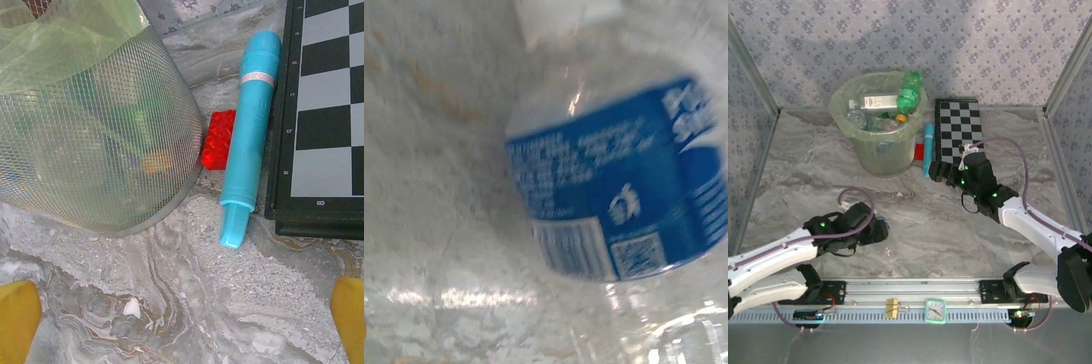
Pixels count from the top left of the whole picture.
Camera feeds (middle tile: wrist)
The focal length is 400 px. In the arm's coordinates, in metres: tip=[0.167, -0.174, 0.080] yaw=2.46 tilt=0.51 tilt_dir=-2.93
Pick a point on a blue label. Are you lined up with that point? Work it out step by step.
Blue label: at (620, 192)
Spot straight below the gripper: (506, 256)
Error right in the image ≈ 0.016 m
Error up in the image ≈ 0.030 m
Image right, in the arm's axes = (cos(yaw), sin(yaw)) = (cos(2.46), sin(2.46)) = (-0.777, 0.630)
Image up, in the arm's axes = (-sin(yaw), cos(yaw)) = (-0.630, -0.777)
Move = error right × image right + error up × image up = 0.016 × (-0.777, 0.630) + 0.030 × (-0.630, -0.777) = (-0.031, -0.013) m
Goal = tip + move = (0.167, -0.174) + (-0.031, -0.013) = (0.136, -0.187) m
Distance to move = √((-0.031)² + (-0.013)²) = 0.034 m
Lined up (within 0.02 m)? 0.034 ≥ 0.02, so no
